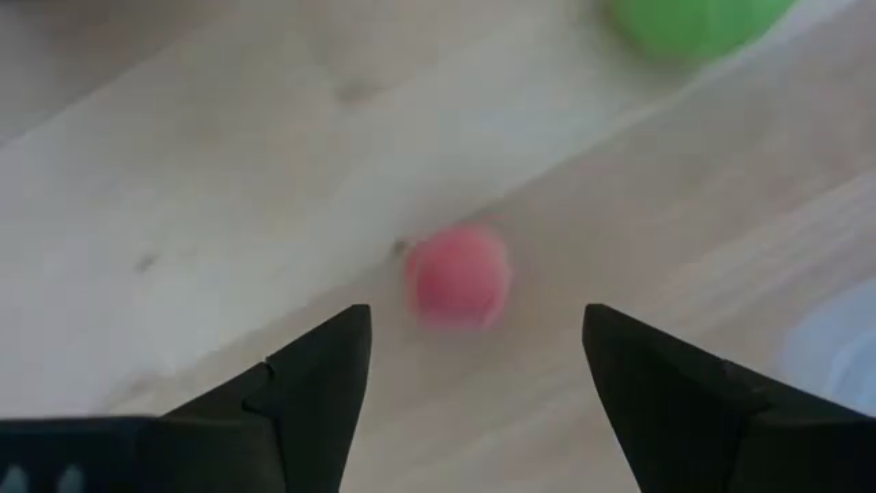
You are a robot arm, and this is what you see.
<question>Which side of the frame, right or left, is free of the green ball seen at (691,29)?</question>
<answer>left</answer>
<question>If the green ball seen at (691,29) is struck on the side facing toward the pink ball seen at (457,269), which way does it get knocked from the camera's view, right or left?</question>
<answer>right</answer>
